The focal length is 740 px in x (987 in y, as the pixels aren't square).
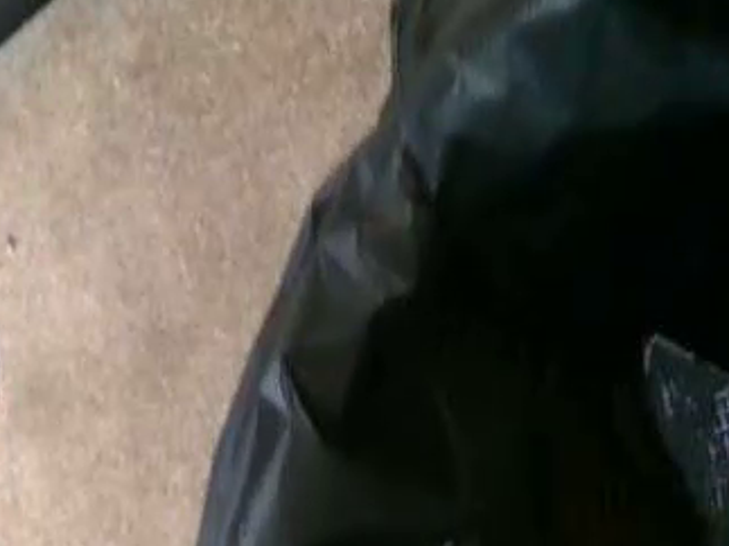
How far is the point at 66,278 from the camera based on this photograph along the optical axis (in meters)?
0.522

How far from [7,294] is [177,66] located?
0.665 ft

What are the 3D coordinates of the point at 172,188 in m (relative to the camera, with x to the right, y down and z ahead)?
(-0.132, -0.044, 0.488)

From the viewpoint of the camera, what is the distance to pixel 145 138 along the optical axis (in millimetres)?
498

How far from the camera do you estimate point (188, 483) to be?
1.548ft

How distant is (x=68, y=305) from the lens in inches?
20.45

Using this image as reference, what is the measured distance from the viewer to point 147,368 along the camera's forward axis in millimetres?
490

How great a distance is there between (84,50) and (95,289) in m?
0.135

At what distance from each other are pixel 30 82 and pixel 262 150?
219mm

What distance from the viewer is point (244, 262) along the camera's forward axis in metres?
0.466

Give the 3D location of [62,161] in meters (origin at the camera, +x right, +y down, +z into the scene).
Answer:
(-0.229, -0.065, 0.527)

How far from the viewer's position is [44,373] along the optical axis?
0.525 metres

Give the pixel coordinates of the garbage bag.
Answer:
(578,348)

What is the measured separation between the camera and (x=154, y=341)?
1.603 ft
